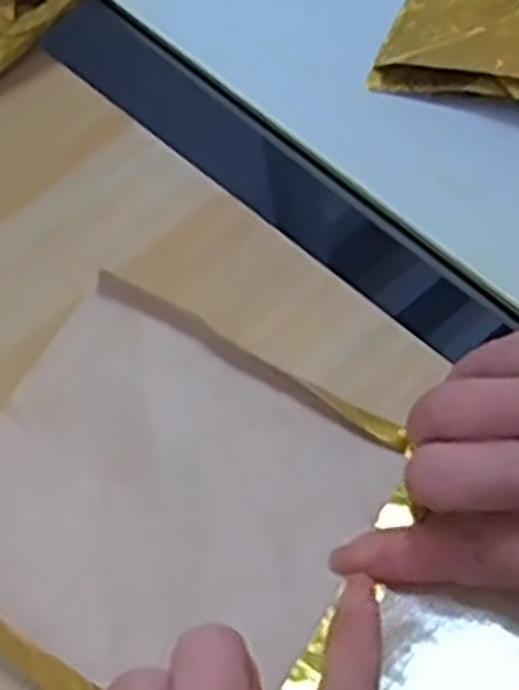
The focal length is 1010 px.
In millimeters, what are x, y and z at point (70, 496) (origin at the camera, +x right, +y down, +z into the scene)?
(-57, 45, 334)

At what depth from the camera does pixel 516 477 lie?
0.268 m

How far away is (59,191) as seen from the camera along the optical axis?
0.415 metres

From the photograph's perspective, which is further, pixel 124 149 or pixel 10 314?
pixel 124 149

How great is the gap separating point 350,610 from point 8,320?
0.161 meters

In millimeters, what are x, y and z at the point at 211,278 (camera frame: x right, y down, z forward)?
(-18, -25, 379)

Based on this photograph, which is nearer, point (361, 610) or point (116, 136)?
point (361, 610)

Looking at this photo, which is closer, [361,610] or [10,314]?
[361,610]

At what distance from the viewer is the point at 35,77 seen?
452mm

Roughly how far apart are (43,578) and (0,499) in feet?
0.098

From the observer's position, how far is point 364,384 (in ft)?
1.145

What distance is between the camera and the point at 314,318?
36.2cm

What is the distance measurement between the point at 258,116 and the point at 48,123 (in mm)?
92

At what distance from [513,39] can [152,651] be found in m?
0.257

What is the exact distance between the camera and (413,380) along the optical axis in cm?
34.5

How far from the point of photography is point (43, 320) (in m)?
0.369

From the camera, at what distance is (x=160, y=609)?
1.031ft

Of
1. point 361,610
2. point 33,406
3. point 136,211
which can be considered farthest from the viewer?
point 136,211

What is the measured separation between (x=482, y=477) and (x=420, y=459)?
19mm

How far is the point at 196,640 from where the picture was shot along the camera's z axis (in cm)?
26.2

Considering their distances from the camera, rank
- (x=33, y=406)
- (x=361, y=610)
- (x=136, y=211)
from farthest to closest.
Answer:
(x=136, y=211)
(x=33, y=406)
(x=361, y=610)

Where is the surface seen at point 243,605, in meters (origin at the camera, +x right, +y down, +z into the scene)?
(-0.003, 0.073, 0.311)

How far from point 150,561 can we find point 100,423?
0.048 metres
